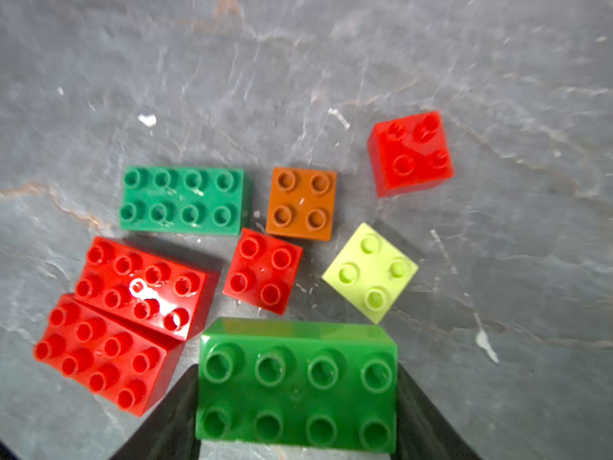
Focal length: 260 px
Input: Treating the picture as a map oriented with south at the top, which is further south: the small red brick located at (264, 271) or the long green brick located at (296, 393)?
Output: The small red brick
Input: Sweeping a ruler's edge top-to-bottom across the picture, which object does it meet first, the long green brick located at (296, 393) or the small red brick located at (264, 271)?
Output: The small red brick
